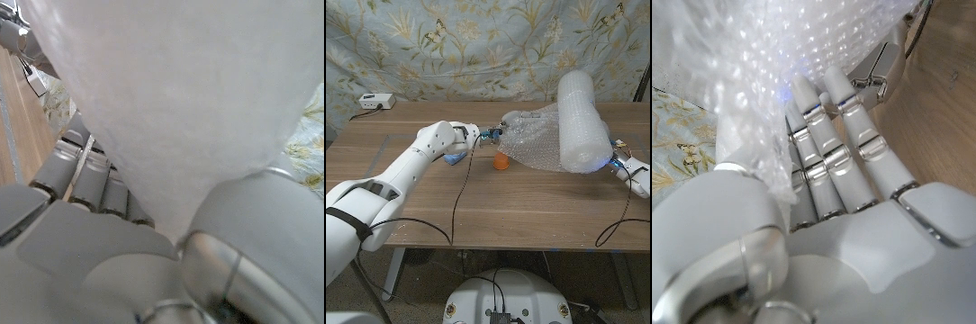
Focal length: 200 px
### How much deeper does the spot at pixel 8,12 sit in the image than the spot at pixel 206,45 in mm?
117mm

### The roll @ 196,99: more than 90mm from the lens or not? (yes/no)
no

### Depth of the spot at pixel 84,260 from the viewer in mm?
53mm

### what depth is the spot at pixel 110,206 at
Measure in mm.
96mm

### In terms of distance to the camera, which is greater: the spot at pixel 12,72 or the spot at pixel 187,117?
the spot at pixel 12,72

### Judging from the image, how far is the roll @ 196,99 from the spot at pixel 110,206 in mm?
61mm

### Kindly provide the distance between the spot at pixel 187,117 and the spot at pixel 8,12. Measure in mm.
222mm

### Find the depth of the spot at pixel 97,166. Measure in mm.
105mm

